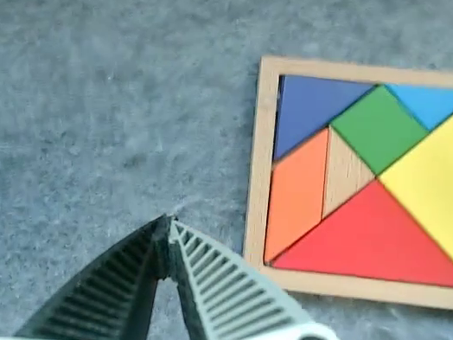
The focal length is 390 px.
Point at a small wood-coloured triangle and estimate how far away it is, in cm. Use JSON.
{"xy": [344, 176], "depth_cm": 19.8}
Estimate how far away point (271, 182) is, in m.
0.202
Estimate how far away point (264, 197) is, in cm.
20.1
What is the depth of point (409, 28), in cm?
22.0
